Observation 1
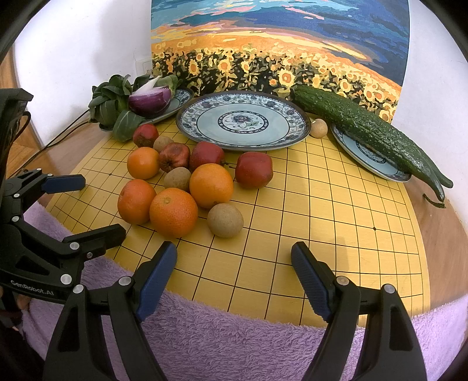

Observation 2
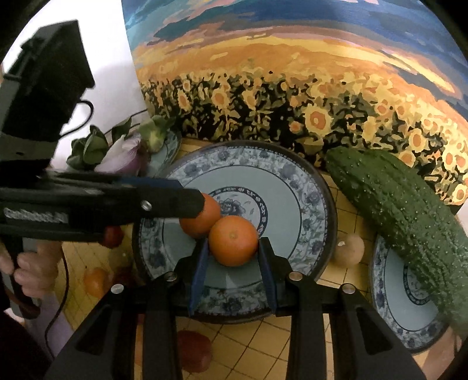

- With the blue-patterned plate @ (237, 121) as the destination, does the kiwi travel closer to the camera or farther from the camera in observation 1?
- Farther
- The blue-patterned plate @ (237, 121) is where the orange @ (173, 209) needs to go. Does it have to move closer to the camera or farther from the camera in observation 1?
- Farther
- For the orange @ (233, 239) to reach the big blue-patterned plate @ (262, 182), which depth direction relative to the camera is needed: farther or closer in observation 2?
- Farther
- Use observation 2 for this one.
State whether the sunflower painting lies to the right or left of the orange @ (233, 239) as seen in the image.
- Right
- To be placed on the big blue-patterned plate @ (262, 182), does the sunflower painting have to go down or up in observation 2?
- Down
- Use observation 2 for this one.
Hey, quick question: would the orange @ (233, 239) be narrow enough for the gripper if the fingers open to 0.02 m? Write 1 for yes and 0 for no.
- 0
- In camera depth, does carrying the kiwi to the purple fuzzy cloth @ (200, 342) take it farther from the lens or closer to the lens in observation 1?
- Closer
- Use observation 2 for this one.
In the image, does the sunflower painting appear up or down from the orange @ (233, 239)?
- Up
